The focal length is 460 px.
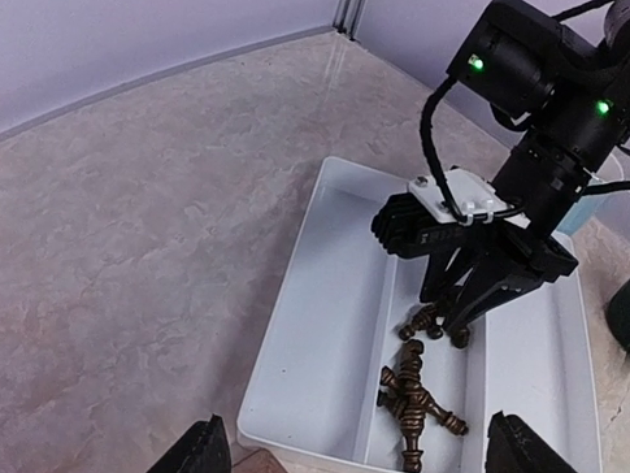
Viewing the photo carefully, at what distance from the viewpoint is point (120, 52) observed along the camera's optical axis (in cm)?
48.6

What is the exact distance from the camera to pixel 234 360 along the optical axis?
31.7cm

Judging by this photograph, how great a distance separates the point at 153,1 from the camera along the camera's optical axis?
0.470 m

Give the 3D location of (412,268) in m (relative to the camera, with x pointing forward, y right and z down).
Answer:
(0.400, 0.086, 0.028)

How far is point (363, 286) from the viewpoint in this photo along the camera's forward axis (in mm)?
380

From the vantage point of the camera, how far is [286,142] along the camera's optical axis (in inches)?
18.93

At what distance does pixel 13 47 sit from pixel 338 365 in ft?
1.433

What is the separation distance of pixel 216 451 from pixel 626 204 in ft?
2.150

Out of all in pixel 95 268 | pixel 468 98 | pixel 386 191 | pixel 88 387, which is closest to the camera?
pixel 88 387

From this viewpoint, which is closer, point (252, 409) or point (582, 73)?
point (582, 73)

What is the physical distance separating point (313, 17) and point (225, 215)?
45.8 cm

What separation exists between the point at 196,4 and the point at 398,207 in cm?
42.9

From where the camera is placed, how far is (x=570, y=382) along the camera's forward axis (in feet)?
1.116

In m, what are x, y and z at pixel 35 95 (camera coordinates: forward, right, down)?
(0.437, -0.318, -0.153)

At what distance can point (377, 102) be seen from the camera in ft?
1.869

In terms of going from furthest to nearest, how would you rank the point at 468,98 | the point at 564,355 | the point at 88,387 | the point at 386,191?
the point at 468,98 > the point at 386,191 > the point at 564,355 > the point at 88,387

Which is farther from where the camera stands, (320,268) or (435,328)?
(320,268)

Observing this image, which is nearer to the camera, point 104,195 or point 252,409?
point 252,409

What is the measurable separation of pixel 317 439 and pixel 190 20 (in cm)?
50.3

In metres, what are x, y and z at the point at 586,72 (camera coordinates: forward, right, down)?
(0.232, 0.164, -0.099)

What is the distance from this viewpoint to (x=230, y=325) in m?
0.333

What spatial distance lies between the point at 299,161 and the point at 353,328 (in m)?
0.192

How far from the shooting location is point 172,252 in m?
0.364
